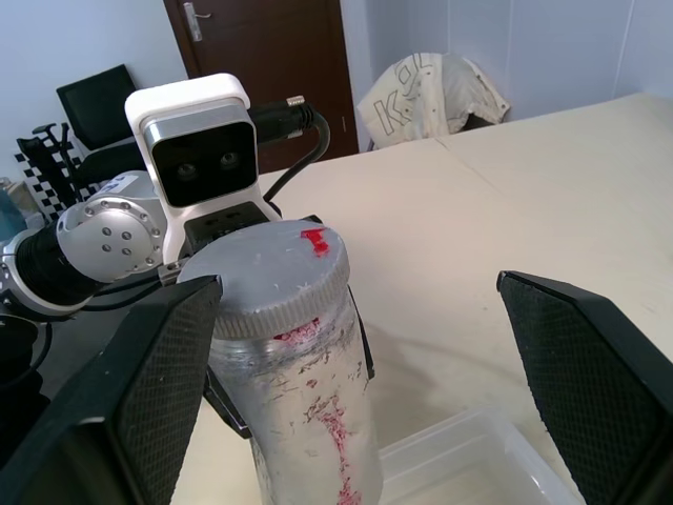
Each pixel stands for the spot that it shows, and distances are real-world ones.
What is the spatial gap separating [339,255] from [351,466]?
74 mm

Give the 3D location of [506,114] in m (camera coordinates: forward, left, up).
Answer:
(1.190, -0.493, 0.383)

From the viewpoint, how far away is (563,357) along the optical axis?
0.250 feet

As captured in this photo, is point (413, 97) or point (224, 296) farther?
point (413, 97)

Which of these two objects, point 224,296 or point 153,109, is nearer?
point 224,296

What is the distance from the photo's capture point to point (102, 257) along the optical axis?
26.7 cm

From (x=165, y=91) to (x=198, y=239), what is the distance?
62 millimetres

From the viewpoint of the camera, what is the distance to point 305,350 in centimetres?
11.2

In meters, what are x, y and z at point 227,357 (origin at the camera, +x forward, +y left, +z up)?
(0.111, 0.028, -0.029)

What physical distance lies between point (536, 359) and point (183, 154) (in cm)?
14.3

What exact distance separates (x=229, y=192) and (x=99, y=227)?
119 millimetres

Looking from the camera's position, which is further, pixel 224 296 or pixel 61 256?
pixel 61 256

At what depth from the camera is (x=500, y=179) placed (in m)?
0.580

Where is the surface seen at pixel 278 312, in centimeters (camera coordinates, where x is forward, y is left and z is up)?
(10.4, 1.4, -1.6)

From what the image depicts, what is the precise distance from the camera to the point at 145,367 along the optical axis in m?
0.062

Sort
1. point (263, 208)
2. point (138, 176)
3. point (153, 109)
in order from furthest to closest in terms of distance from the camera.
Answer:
point (138, 176) → point (263, 208) → point (153, 109)

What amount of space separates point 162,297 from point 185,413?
0.022 metres

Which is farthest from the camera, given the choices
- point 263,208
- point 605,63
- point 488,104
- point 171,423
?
point 488,104

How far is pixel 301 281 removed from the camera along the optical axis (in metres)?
0.110

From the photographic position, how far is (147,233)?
0.859ft

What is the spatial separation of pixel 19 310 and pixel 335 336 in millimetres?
276

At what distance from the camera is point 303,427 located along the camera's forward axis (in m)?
0.123

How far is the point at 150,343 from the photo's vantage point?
6.5 centimetres
